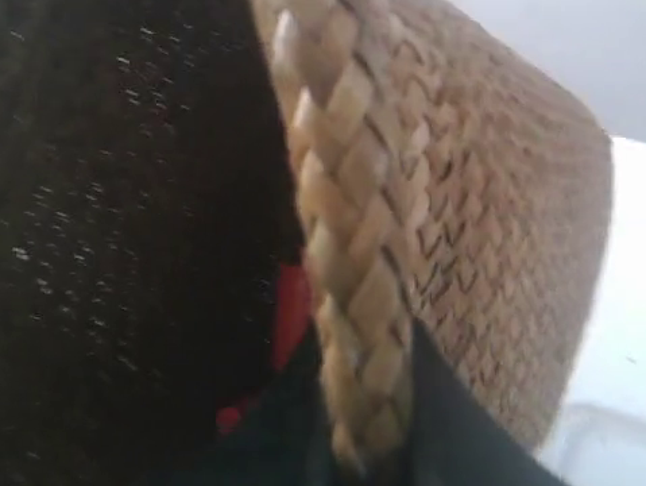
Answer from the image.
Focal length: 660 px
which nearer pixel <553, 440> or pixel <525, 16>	Pixel <553, 440>
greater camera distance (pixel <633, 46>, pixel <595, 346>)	Pixel <633, 46>
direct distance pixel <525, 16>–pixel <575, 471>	23 inches
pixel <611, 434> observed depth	16 inches
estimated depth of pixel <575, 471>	16 inches
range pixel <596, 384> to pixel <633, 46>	19 inches
